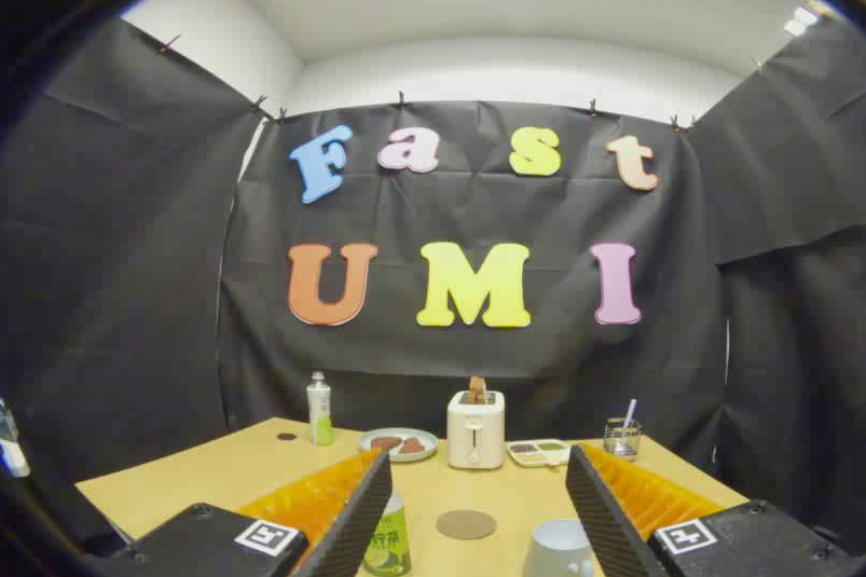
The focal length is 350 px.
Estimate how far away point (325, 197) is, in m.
1.090
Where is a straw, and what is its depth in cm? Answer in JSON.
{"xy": [630, 411], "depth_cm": 77.0}
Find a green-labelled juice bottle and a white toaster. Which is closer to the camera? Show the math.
Green-labelled juice bottle: at (388, 538), depth ≈ 27.8 cm
White toaster: at (476, 429), depth ≈ 69.6 cm
Depths: 27.8 < 69.6
Closer: green-labelled juice bottle
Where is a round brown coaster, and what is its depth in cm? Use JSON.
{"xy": [466, 524], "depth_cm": 44.7}
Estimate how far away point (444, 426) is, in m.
0.986
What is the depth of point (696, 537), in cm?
5.8
